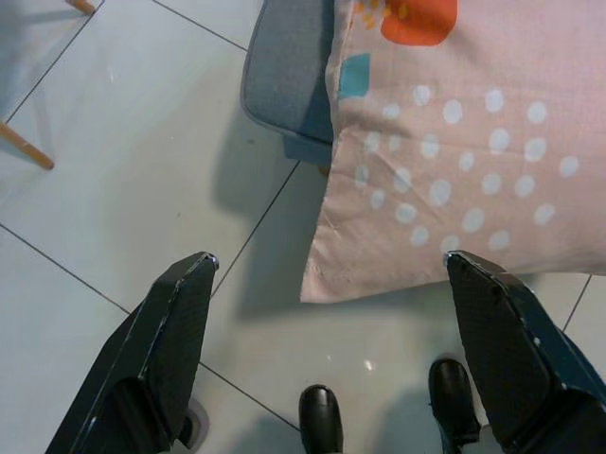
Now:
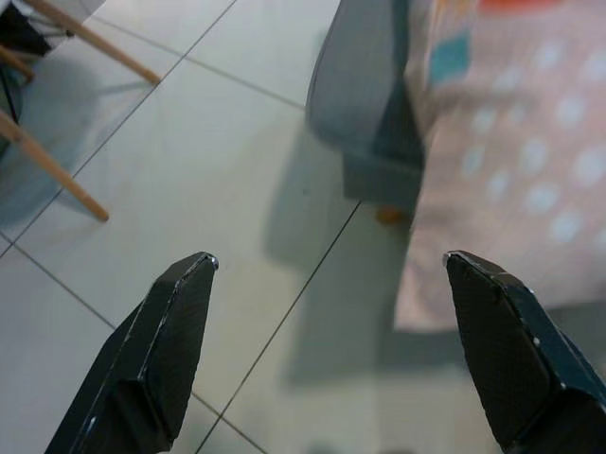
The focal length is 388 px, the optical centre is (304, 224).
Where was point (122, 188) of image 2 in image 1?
[65, 133]
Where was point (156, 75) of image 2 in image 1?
[90, 4]
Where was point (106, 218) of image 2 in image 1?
[51, 166]
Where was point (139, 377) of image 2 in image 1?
on the gripper
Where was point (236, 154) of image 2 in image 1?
[182, 99]
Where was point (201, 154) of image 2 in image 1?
[146, 98]
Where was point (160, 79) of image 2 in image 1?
[94, 9]
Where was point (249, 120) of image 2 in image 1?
[194, 62]
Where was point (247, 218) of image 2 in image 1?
[196, 166]
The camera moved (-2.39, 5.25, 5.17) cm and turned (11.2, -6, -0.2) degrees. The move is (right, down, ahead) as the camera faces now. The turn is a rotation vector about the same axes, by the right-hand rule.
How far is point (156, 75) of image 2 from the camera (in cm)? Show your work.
Match in image 1: (90, 4)
Lens distortion: small
Corrected for the turn = (90, 4) rotated by (-11.2, 6, 0.2) degrees = (156, 102)
Shift in y = 102 − 75 = 27 px
Pixels from centre = 102 − 224 = -122 px
Depth = (focal length × move down − pixels from centre × move ahead) ÷ shift = (388 × 5.25 − (-122) × 5.17) ÷ 27 = (2037 − (-630.74)) ÷ 27 = 2667.74 ÷ 27 = 98.8 cm
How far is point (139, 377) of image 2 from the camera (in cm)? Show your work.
Match in image 1: it moves with the camera, so can't triangulate
Depth ≈ 6.6 cm
